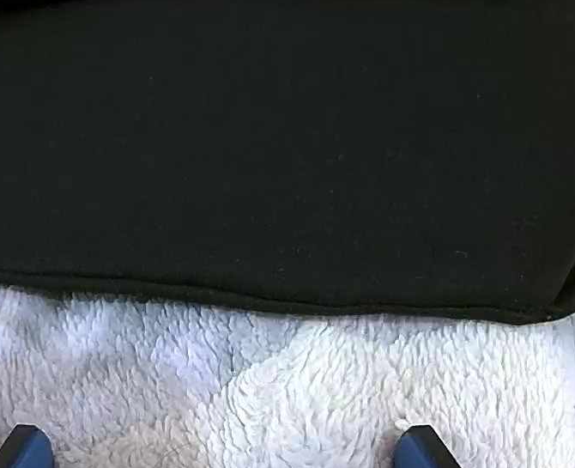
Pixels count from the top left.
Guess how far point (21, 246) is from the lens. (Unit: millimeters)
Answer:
about 135 millimeters
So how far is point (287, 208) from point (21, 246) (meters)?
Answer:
about 0.076 meters
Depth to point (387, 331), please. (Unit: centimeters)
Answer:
about 13.2 centimeters
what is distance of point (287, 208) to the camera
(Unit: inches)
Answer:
about 5.8 inches
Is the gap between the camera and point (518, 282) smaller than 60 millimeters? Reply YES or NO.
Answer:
NO
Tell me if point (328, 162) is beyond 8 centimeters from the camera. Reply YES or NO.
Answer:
YES
